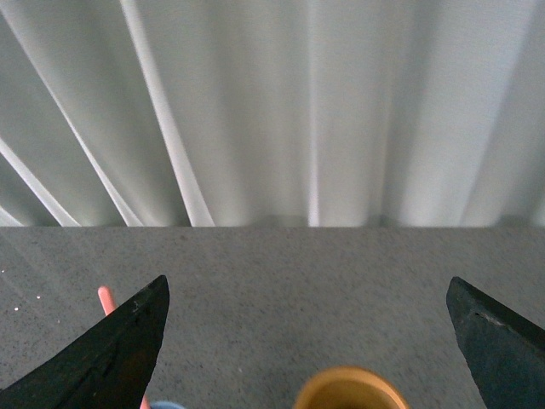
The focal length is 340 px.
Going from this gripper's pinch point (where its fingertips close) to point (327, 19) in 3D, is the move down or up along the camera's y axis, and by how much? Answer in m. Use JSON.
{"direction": "up", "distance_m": 0.203}

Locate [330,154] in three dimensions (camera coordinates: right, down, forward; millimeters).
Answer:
(74, -69, 435)

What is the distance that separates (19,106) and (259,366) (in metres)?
0.46

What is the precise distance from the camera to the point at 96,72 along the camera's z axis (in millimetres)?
413

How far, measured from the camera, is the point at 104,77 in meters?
0.42

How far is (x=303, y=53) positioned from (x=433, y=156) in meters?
0.21

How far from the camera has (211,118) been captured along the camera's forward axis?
42.6cm

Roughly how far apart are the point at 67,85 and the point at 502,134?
1.690 ft

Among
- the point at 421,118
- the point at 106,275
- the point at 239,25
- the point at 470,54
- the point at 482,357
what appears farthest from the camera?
the point at 106,275

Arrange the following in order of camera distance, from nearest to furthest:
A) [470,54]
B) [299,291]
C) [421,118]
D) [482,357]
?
[482,357], [470,54], [421,118], [299,291]

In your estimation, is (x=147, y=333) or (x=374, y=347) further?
(x=374, y=347)

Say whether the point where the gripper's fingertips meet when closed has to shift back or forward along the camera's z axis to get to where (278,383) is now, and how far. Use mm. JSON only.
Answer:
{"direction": "forward", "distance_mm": 270}

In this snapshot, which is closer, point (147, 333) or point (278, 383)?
point (147, 333)

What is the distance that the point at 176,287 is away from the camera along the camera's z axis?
1.590 feet

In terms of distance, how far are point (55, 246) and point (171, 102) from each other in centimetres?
36.6

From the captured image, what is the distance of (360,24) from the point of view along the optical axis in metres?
0.33

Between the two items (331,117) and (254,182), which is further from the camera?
(254,182)

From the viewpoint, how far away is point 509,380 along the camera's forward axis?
7.7cm

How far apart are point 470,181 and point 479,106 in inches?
4.28

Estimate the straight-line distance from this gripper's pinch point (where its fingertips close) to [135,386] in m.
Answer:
0.05

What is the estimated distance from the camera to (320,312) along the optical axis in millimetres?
427

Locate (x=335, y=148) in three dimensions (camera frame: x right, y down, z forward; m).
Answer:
(0.079, -0.076, 0.429)

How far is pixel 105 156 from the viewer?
1.563 ft

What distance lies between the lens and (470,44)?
333mm

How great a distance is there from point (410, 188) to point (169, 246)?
0.38 meters

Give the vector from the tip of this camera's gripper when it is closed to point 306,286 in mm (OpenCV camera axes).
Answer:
(38, 83, 357)

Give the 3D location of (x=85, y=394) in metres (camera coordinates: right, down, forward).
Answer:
(-0.035, 0.035, 0.063)
